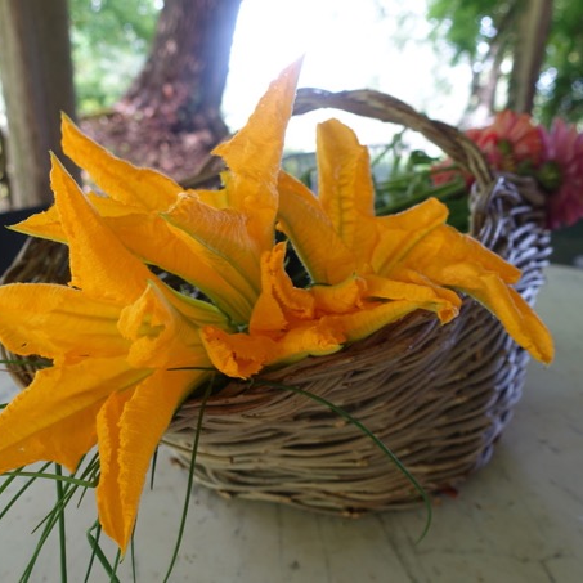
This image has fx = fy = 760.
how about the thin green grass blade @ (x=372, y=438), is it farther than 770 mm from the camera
No.
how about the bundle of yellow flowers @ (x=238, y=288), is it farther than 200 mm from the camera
Yes.
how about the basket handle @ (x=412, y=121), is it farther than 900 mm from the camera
No.
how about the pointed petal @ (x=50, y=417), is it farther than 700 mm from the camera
No.
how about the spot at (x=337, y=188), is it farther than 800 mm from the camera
No.
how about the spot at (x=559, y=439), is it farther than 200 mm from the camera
Yes.
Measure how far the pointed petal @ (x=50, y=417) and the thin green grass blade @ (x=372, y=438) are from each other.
Roughly 151 mm.
